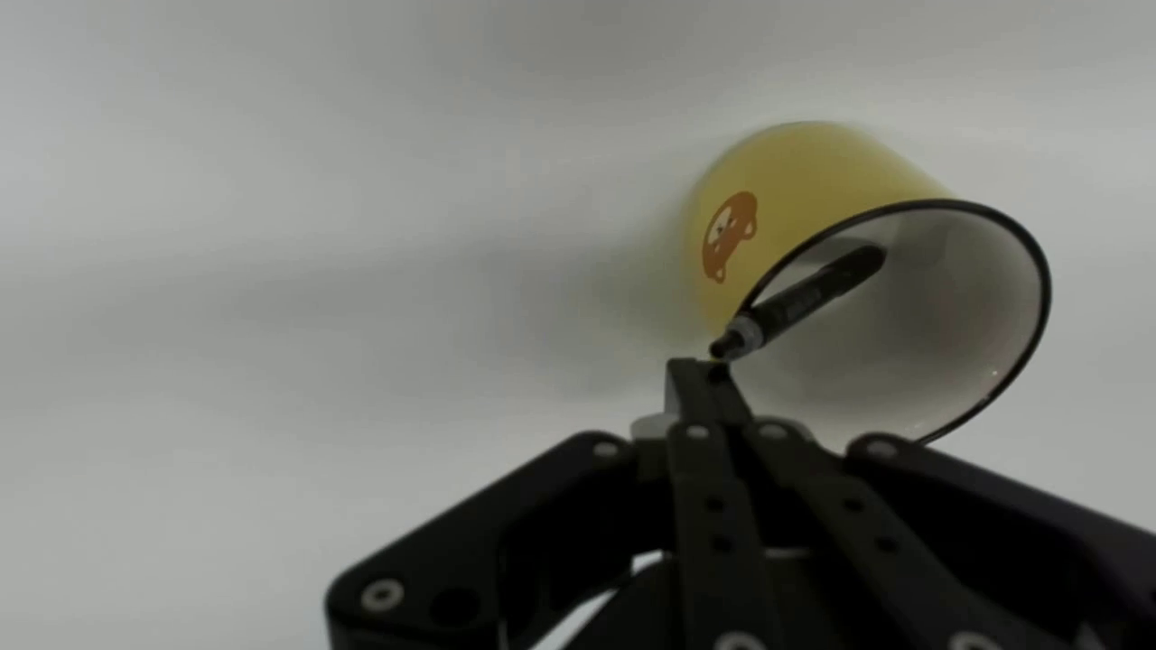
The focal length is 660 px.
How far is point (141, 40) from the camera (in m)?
0.209
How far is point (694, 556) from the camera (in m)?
0.086
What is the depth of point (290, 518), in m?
0.348
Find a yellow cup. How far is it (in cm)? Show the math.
Location: (892, 364)
Opposite edges: (690, 200), (1007, 385)
Apparent size = sqrt((1007 - 690)**2 + (385 - 200)**2) = 367 px
Real size ~ 12.1 cm
Depth = focal length * real size / apparent size = 660 * 12.1 / 367 = 21.8 cm
